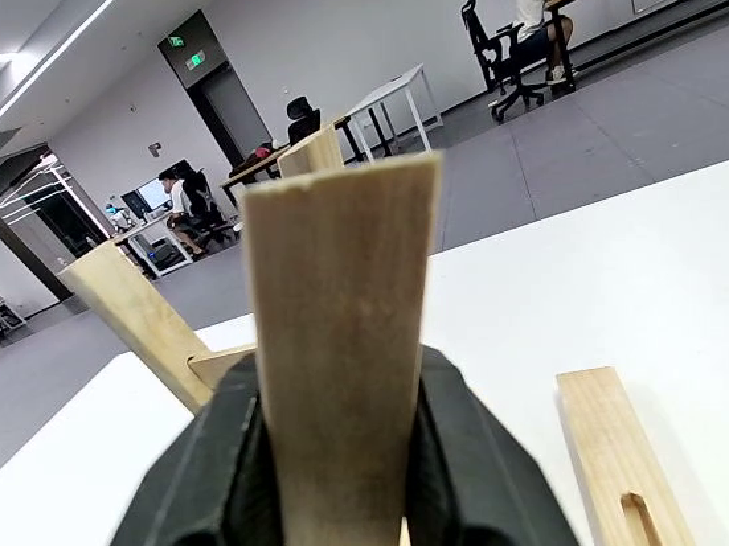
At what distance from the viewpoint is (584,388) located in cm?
25.4

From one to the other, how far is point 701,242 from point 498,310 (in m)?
0.168

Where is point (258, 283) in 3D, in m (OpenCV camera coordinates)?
(-0.015, 0.002, 0.056)

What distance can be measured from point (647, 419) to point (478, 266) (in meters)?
0.246

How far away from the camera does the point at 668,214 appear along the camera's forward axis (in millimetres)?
387

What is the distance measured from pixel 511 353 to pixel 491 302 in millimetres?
78

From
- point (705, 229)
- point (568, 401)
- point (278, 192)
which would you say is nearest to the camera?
point (278, 192)

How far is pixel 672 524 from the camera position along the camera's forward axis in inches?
6.97

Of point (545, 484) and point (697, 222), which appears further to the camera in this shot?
point (697, 222)

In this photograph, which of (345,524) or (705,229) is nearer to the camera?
(345,524)

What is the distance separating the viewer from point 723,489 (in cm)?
19.3

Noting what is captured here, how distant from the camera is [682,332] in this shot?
28.1 cm

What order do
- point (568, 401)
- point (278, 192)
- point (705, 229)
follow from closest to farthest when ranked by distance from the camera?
1. point (278, 192)
2. point (568, 401)
3. point (705, 229)

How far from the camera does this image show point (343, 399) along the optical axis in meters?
0.060

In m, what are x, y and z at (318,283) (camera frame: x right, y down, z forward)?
(-0.006, 0.002, 0.056)

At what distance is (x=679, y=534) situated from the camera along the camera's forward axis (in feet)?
0.567

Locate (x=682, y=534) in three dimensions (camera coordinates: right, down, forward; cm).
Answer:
(14.3, 11.8, 17.2)

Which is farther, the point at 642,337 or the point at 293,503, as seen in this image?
the point at 642,337

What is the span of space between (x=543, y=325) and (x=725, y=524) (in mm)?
181

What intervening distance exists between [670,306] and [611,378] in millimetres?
99

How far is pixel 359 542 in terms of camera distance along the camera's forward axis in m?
0.071

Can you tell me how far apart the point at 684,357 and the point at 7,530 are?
0.758 meters

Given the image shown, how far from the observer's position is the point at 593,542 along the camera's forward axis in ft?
0.636
